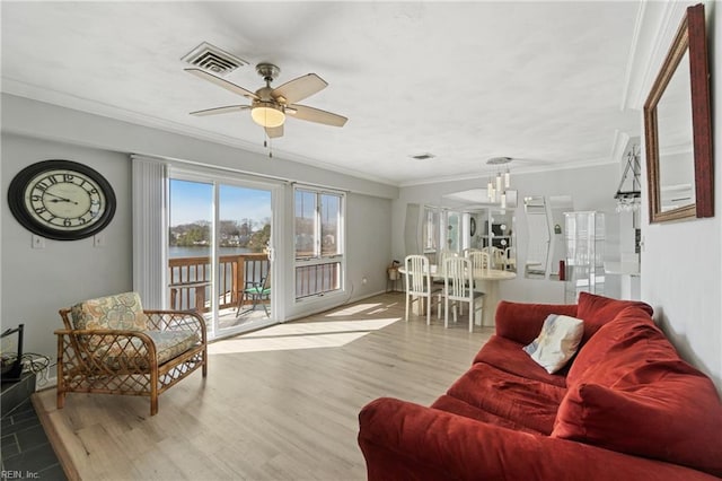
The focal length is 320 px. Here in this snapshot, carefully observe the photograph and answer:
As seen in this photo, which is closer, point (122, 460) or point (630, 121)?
point (122, 460)

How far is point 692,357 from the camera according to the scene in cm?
124

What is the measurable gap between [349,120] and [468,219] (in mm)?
3851

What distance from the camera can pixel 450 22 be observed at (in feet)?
5.50

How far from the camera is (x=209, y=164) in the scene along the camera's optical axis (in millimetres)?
3639

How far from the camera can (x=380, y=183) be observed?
6531 millimetres

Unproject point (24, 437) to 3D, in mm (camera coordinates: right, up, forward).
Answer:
(-2140, -1251, 2045)

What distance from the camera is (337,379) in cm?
286

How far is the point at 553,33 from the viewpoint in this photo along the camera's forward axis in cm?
179

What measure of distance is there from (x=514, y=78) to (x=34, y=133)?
12.1 ft

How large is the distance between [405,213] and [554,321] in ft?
16.2

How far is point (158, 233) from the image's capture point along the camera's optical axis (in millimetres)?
3270

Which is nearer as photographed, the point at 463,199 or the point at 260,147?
the point at 260,147

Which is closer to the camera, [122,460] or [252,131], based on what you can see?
[122,460]

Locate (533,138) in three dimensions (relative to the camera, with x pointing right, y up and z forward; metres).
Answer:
(2.02, 1.20, 3.78)

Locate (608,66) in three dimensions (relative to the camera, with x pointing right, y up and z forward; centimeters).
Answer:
(165, 116, 215)

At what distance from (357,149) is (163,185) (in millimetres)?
2298

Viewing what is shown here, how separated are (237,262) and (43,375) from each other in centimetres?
206

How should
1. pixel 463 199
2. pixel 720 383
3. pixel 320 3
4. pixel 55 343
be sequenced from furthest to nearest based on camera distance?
pixel 463 199 > pixel 55 343 > pixel 320 3 > pixel 720 383

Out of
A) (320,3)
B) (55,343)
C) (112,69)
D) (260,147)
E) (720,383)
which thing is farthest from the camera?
(260,147)

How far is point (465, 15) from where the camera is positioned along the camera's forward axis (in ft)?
5.33

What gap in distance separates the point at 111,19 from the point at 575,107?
135 inches

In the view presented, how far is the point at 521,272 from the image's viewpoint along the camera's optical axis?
5.69 meters
